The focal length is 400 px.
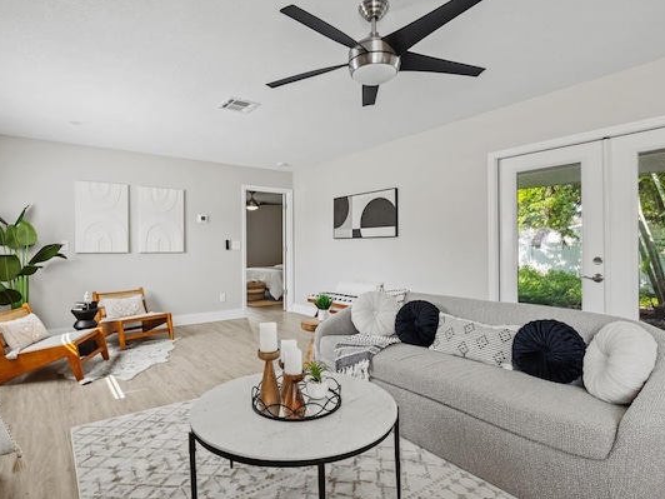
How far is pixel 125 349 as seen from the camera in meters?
4.46

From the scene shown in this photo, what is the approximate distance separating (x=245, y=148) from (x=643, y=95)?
412cm

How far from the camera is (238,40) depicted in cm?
258

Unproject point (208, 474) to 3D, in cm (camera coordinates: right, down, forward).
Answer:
(-64, 116, 202)

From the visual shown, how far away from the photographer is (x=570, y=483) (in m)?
1.72

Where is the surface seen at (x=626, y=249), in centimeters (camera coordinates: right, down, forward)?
(234, 0, 330)

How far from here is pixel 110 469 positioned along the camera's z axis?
2057mm

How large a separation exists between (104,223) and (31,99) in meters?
1.99

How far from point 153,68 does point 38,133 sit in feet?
8.43

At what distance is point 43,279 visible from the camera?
471cm

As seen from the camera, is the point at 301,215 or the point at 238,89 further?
the point at 301,215

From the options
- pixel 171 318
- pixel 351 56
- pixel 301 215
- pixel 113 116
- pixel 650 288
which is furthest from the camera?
pixel 301 215

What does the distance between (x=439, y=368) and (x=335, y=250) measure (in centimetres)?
379

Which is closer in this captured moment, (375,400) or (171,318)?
(375,400)

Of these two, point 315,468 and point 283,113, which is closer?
point 315,468

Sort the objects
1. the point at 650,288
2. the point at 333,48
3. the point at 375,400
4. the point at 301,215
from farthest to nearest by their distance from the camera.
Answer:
the point at 301,215 → the point at 650,288 → the point at 333,48 → the point at 375,400

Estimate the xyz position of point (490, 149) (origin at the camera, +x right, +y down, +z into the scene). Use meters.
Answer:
(1.60, -1.01, 4.13)

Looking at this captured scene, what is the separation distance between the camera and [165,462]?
2.15 m

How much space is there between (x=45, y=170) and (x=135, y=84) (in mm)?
2516

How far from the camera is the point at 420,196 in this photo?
4791 millimetres

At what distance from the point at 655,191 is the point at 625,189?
0.19m

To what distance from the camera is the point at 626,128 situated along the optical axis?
3.24 metres

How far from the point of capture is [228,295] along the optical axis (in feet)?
20.5
